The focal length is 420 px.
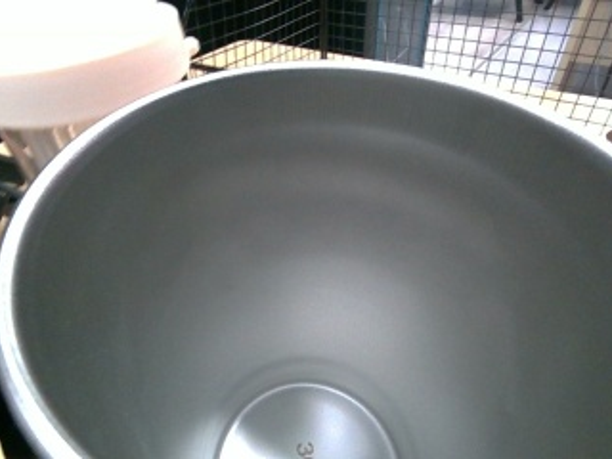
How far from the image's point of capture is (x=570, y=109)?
451mm

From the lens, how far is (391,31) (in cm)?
172.1

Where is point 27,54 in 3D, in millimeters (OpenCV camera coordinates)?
(-88, -56, 125)

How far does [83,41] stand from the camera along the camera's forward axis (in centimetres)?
12.8

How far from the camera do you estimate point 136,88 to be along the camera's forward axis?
0.451 ft

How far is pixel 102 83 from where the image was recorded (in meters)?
0.131

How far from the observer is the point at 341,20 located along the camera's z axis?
142.5 cm

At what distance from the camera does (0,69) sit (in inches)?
4.94

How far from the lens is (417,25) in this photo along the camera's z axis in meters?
1.960

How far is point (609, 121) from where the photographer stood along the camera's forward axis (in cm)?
42.3
